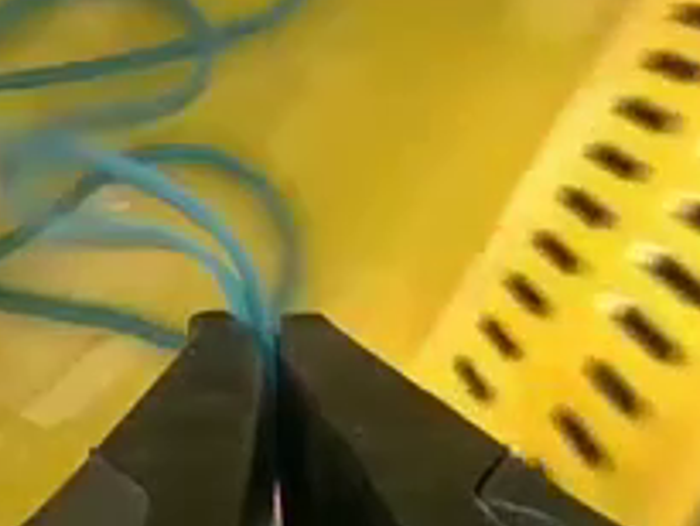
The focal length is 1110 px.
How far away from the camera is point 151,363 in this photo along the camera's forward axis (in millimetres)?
171

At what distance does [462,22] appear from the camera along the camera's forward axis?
0.156 meters

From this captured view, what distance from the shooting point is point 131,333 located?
168 mm

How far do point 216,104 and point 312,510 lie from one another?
0.083m

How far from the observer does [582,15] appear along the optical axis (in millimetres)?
158

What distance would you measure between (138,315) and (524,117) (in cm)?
6.4

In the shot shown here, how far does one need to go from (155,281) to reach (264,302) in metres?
0.017

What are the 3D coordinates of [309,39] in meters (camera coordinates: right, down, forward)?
(-0.006, -0.032, 0.155)

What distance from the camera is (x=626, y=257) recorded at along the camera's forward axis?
0.145 meters

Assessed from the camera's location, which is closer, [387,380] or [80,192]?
[387,380]

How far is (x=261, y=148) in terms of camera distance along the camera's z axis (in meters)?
0.160

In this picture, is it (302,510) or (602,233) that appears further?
(602,233)

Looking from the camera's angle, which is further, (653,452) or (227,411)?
(653,452)

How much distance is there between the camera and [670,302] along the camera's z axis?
0.449ft

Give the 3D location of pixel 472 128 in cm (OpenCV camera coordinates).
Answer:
(1.7, -1.9, 16.2)

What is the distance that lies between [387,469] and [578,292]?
8.1cm

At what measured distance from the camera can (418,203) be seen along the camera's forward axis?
16.5cm

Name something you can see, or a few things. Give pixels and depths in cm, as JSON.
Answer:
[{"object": "basket", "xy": [500, 56], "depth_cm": 15.9}]
